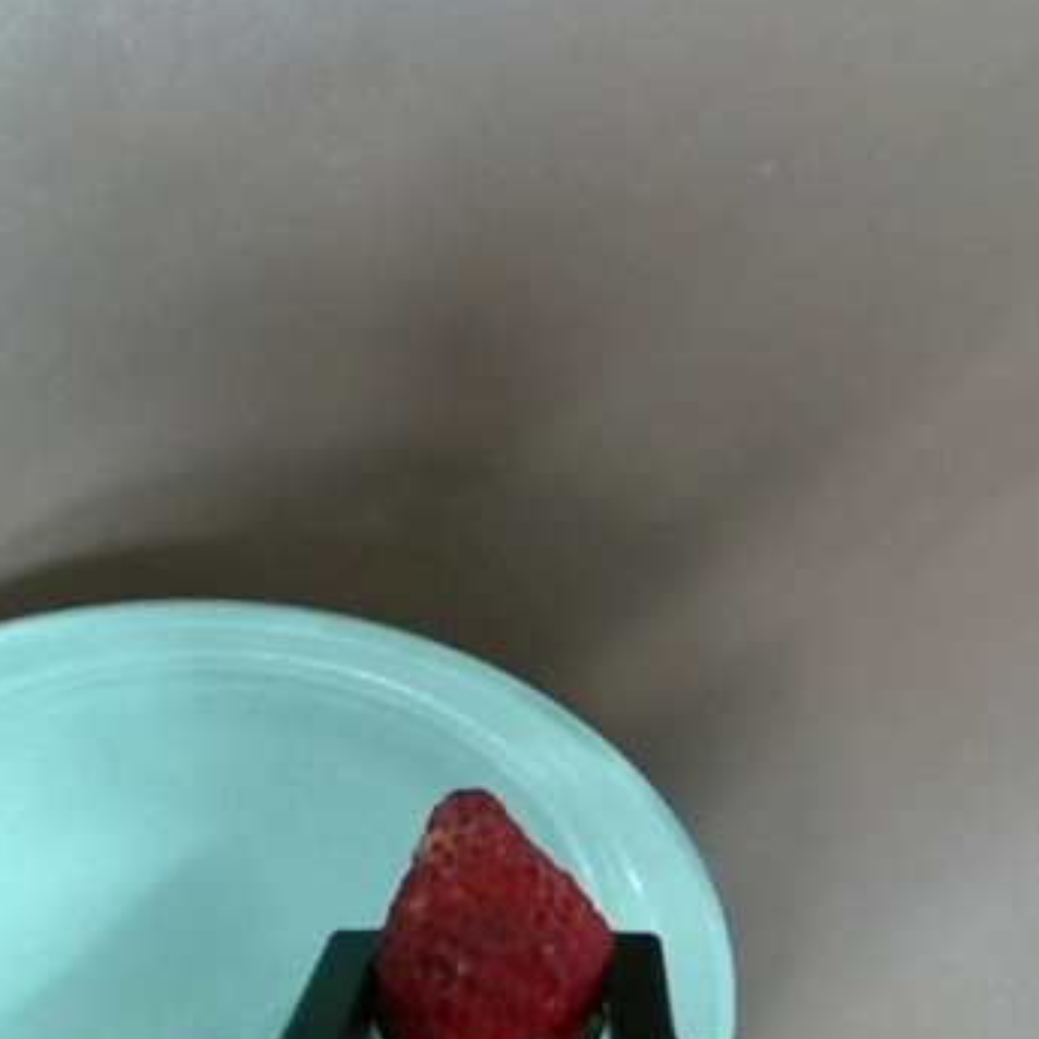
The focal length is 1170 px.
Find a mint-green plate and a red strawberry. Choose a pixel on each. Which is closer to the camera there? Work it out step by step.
Mint-green plate: pixel (49, 853), depth ≈ 20.1 cm
Red strawberry: pixel (489, 965), depth ≈ 13.7 cm
Depths: 13.7 < 20.1
Closer: red strawberry
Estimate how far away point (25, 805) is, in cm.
19.7
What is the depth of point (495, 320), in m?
0.192
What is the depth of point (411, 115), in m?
0.178
